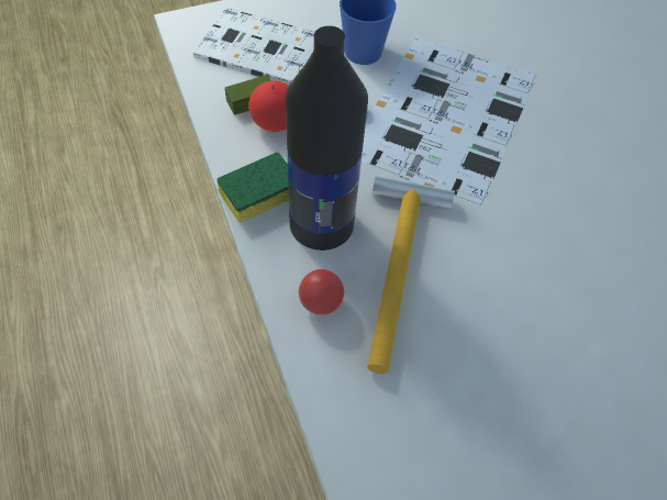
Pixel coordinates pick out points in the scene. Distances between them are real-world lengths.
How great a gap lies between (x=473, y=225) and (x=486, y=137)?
0.548ft

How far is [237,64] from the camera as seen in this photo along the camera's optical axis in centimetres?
103.0

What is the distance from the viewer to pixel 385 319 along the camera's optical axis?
77.6 centimetres

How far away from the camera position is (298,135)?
688 mm

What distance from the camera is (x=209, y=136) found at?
958 millimetres

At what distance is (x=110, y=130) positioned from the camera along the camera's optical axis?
198.0 centimetres

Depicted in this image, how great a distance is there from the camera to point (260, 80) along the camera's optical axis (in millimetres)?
988

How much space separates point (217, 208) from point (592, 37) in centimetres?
108.5

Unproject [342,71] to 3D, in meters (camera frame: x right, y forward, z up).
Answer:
(0.009, 0.639, 0.176)

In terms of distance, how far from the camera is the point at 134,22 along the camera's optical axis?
88.95 inches

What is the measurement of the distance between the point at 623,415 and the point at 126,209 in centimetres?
144.4

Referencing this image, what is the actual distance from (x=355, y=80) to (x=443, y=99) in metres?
0.395

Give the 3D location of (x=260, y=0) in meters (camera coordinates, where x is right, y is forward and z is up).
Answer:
(-0.128, 1.137, 0.441)

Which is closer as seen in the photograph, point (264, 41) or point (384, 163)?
point (384, 163)

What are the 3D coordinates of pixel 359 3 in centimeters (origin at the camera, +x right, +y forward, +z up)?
(4.2, 103.5, 39.5)

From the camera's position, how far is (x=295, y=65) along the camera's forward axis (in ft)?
3.391

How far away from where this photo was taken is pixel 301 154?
70.9cm

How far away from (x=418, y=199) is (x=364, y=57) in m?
0.296

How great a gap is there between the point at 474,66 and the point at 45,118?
1472mm
